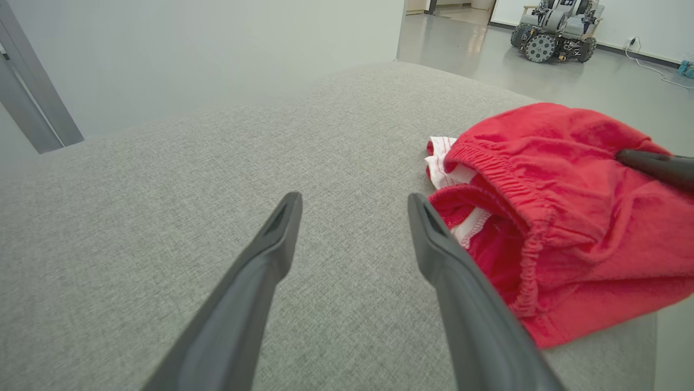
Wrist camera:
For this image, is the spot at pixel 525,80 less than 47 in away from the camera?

no

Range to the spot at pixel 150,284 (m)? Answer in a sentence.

Along the camera's viewing axis, the spot at pixel 150,284 is 0.14 m out.

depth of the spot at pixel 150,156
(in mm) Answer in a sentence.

The z-distance from the camera to the spot at pixel 150,156 is 227 mm.

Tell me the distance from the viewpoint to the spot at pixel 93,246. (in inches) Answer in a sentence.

The spot at pixel 93,246 appears at a camera distance of 6 in.

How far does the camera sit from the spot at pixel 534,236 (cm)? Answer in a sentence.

Looking through the camera, the spot at pixel 534,236 is about 12 cm away.

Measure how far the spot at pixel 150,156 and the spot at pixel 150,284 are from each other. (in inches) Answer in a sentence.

The estimated distance from the spot at pixel 150,284 to the spot at pixel 150,156 is 5 in.

